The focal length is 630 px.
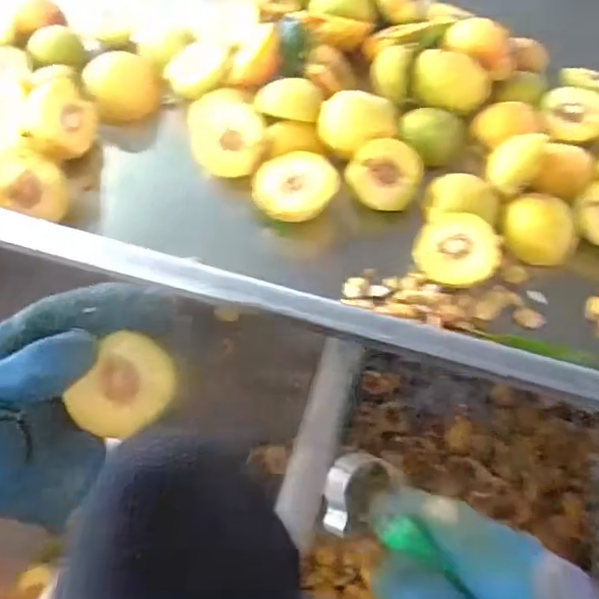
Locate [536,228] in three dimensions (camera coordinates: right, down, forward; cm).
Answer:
(18.7, -5.6, 48.2)

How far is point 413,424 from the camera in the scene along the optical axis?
825mm

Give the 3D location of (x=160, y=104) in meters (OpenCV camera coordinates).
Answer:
(-0.129, -0.181, 0.576)

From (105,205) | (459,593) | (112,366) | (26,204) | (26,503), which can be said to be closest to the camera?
(459,593)

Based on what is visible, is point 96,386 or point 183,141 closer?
point 96,386

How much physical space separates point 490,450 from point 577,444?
4.40 inches

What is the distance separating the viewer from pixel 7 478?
0.294 meters

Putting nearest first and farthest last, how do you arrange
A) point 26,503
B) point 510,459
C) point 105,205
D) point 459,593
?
point 459,593, point 26,503, point 105,205, point 510,459

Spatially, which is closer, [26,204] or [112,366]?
[112,366]

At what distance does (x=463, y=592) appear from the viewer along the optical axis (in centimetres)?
27.2

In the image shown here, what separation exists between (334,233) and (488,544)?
33.3 cm

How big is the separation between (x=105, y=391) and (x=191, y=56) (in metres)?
0.375

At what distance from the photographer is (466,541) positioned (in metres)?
0.286

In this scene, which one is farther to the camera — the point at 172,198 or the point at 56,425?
the point at 172,198

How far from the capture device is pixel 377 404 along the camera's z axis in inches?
32.91

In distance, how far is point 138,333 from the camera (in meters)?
0.344

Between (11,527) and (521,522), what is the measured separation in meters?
0.614

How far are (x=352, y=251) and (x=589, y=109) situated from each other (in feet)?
0.806

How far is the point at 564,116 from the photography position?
53.9 centimetres

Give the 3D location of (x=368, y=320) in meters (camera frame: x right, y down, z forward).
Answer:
(0.049, 0.015, 0.441)

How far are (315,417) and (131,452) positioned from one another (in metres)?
0.203

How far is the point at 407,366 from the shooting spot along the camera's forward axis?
851mm

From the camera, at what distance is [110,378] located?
0.336 meters
